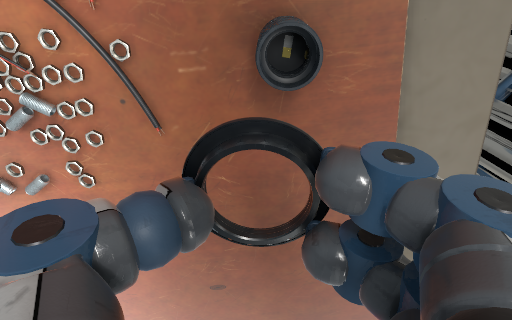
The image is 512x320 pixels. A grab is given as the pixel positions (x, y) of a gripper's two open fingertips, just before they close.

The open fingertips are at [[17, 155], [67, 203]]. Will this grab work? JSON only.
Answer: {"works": true}

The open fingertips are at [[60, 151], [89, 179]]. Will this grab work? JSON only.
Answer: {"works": false, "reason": "misses"}

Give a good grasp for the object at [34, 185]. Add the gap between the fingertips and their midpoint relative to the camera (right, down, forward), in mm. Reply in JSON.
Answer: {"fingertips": [[22, 170], [54, 195]], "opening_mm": 32, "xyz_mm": [-190, 21, 265]}

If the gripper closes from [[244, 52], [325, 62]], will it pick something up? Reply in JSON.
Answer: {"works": true}

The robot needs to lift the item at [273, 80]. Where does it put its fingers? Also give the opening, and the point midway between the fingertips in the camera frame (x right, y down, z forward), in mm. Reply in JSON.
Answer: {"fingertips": [[243, 67], [331, 30]], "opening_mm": 60, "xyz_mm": [20, -72, 195]}

